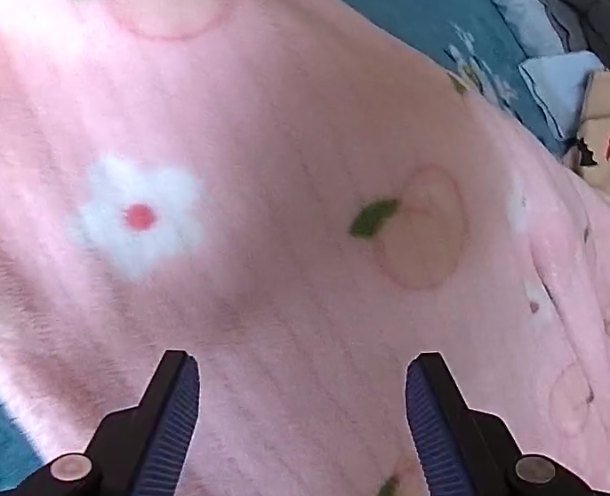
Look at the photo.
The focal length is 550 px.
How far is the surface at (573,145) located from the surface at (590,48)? Somewhere around 11.2 centimeters.
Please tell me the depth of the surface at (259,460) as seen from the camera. The surface at (259,460) sits about 15.6 centimeters away.
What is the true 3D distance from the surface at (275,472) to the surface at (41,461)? Just about 6.9 centimeters.
